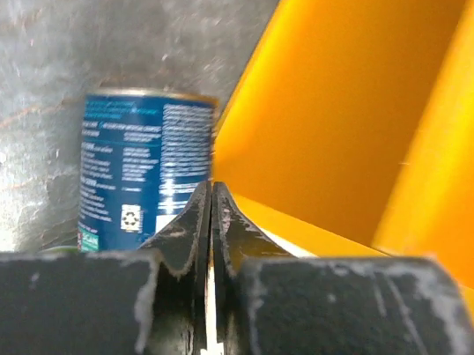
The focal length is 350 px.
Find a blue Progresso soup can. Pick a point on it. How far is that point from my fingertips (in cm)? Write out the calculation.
Where the fingertips would meet: at (211, 187), depth ≈ 14.9 cm
Blue Progresso soup can: at (147, 139), depth ≈ 18.6 cm
Forward = object depth − fingertip depth = 18.6 − 14.9 = 3.7 cm
Right of the fingertips ≈ -3.5 cm
Down from the fingertips ≈ -2.1 cm
Total distance = √(forward² + right² + down²) = √(3.7² + (-3.5)² + (-2.1)²) = 5.5 cm
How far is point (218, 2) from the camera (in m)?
0.285
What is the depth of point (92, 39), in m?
0.243
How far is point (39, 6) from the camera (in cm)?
22.6
